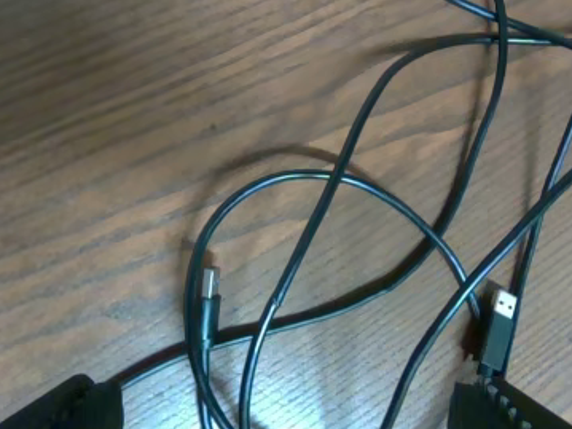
- Between the spot at [90, 404] and the spot at [446, 131], how far is it, in cm? Digits only.
= 23.0
- Between the spot at [305, 332] and the spot at [435, 19], how far is it, in cm? Digits only.
= 17.7
- Between the spot at [32, 364] and the spot at [222, 37], how far is it, in cm? Digits only.
= 16.6
- Depth estimate for the spot at [90, 404], please. Measure in cm. Digits only.
= 9.3
